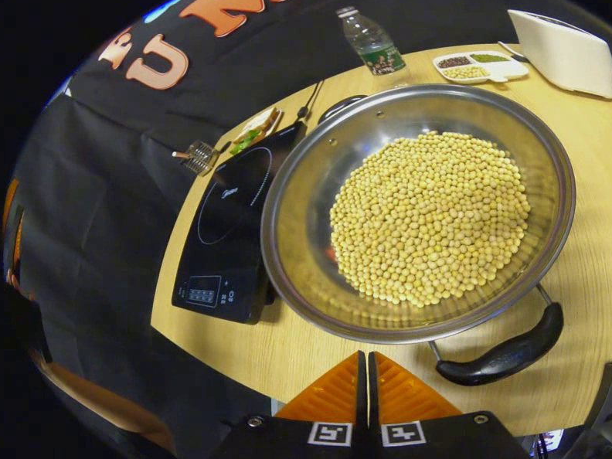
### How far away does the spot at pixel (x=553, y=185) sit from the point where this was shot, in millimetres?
103

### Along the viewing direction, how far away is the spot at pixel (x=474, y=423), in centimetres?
4.2

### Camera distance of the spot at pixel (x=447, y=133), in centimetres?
21.8

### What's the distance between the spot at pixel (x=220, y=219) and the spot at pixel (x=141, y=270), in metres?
0.861

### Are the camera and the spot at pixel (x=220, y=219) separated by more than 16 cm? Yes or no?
Yes

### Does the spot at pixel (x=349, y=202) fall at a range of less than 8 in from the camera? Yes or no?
No

